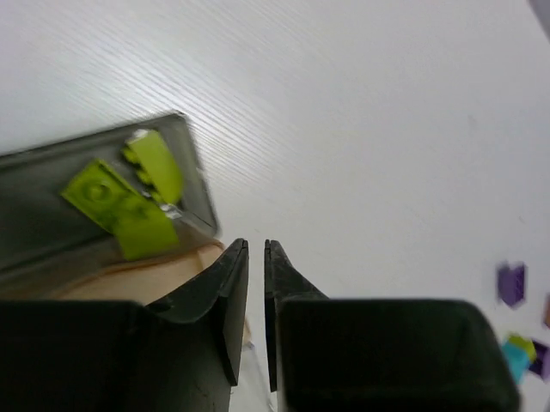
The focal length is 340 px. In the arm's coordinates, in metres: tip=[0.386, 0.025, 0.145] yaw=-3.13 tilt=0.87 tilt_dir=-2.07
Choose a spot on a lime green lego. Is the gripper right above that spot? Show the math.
Lime green lego: pixel (148, 150)
Where the gripper would land: (196, 216)
Gap right in the image: about -0.026 m
Gap up in the image: about 0.043 m
Image right, in the arm's axes = (cos(yaw), sin(yaw)) = (cos(-3.13), sin(-3.13)) = (-1.000, -0.012)
Image up, in the arm's axes = (-sin(yaw), cos(yaw)) = (0.012, -1.000)
Move = gap right * image right + gap up * image up = -0.026 * (-1.000, -0.012) + 0.043 * (0.012, -1.000) = (0.027, -0.043) m
New position = tip + move = (0.386, 0.025) + (0.027, -0.043) = (0.413, -0.018) m
Length of the move = sqrt(0.027^2 + (-0.043)^2) = 0.051 m
Lined up (within 0.02 m)? 0.051 >= 0.02, so no
